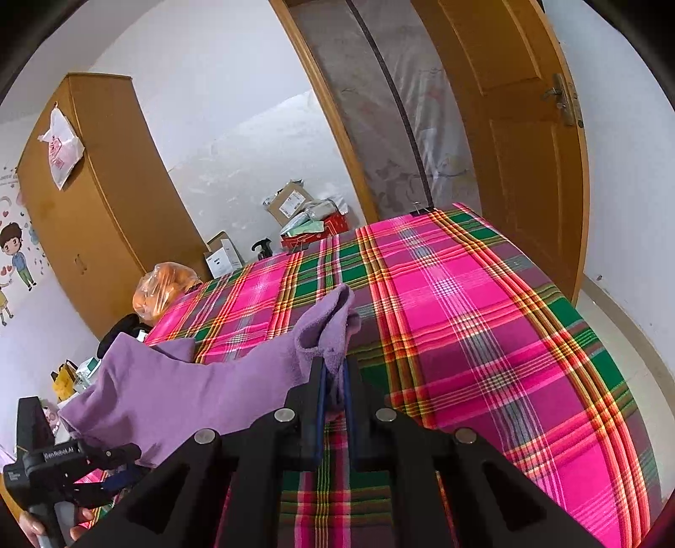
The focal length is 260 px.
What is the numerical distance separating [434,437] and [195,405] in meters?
0.240

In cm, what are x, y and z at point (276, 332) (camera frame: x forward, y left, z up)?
(32.5, 7.4, -4.6)

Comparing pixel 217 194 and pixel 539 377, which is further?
pixel 217 194

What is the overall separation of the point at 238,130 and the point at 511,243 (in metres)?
1.345

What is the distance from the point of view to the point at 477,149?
1.212 meters

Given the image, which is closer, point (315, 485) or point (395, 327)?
point (315, 485)

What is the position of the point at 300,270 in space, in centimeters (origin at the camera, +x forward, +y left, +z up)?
(45.2, 6.0, 4.6)

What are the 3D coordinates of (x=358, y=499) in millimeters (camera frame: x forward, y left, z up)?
(132, -16, -135)

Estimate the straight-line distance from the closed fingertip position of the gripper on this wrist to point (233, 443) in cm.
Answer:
7.1

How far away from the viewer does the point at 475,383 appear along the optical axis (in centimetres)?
17.1

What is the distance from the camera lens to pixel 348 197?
1292 mm

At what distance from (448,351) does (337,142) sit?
1.237m

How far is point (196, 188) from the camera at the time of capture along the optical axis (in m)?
1.239

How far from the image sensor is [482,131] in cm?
103.8

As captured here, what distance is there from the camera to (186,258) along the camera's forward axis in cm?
122.1

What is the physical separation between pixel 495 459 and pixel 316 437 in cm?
5.6

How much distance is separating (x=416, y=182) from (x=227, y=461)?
1720 mm

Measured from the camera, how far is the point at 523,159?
0.787 metres

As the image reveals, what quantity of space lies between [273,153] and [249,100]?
0.342 m

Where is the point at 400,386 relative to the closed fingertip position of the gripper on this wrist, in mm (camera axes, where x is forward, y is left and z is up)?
(70, -53, -37)

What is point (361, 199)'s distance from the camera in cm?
130.5

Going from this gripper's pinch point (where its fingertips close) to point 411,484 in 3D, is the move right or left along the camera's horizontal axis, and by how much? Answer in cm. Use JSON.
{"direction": "right", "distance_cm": 1.7}

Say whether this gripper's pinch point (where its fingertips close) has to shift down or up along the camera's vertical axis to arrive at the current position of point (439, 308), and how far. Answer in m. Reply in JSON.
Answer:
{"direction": "up", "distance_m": 0.024}

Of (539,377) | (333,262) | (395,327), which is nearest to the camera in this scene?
(539,377)

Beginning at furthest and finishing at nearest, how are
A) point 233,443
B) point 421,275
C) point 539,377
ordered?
point 421,275
point 539,377
point 233,443

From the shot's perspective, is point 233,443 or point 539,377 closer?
point 233,443

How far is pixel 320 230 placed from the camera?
109.8cm
